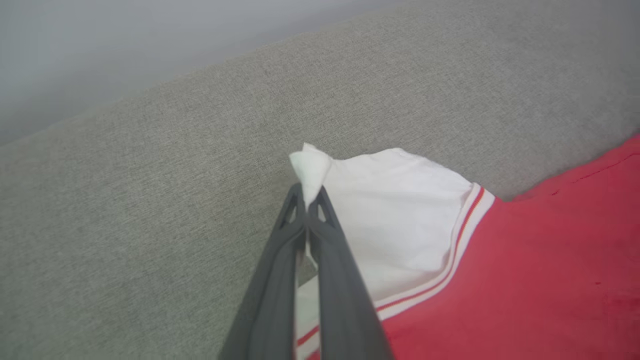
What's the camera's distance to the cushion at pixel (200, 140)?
Around 19.1 cm.
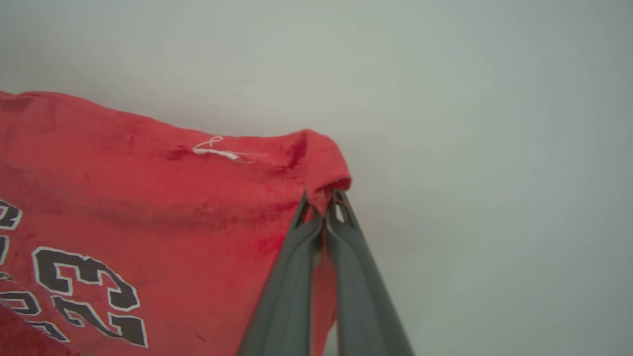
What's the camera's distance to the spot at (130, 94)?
Around 24.4 cm.
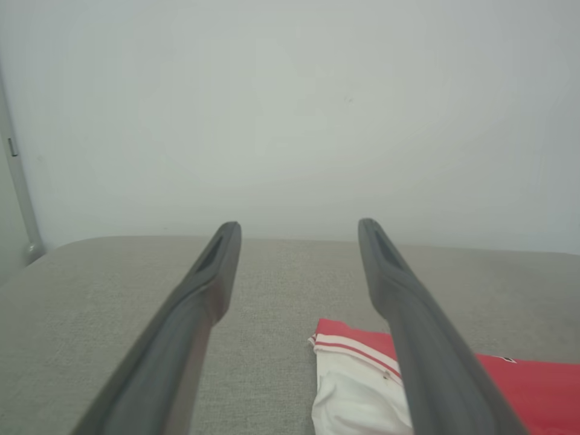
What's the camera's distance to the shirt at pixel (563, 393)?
Around 25.5 cm.
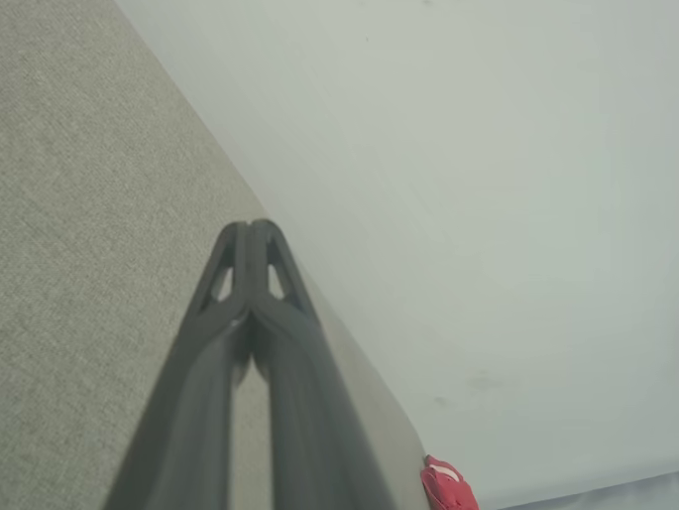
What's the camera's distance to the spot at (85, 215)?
Around 21.8 cm.
